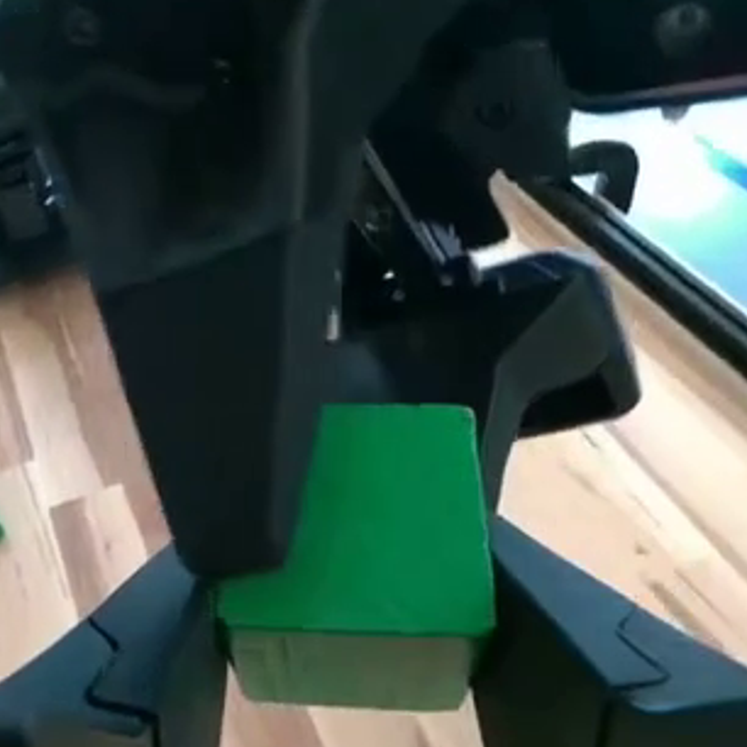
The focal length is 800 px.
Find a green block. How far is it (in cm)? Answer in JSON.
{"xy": [360, 628], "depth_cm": 8.5}
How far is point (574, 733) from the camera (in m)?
0.067
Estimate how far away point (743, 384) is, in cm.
46.9
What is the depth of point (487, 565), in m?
0.088
